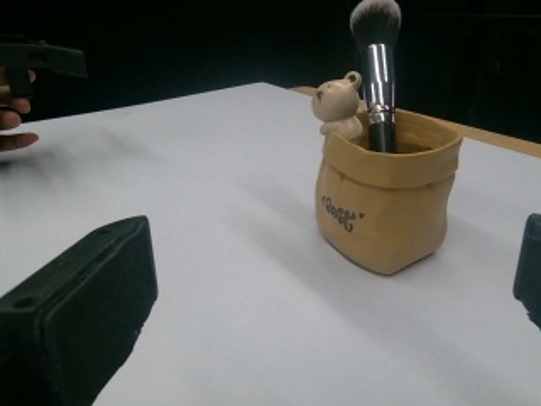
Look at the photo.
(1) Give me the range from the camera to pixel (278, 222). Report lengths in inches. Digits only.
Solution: 10.8
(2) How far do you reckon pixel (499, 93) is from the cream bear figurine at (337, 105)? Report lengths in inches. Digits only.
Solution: 63.4
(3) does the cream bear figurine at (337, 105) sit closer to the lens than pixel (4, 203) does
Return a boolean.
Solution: True
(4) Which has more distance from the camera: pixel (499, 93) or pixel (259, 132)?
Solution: pixel (499, 93)
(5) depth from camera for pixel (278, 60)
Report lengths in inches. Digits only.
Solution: 49.0
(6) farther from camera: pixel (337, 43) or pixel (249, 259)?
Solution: pixel (337, 43)
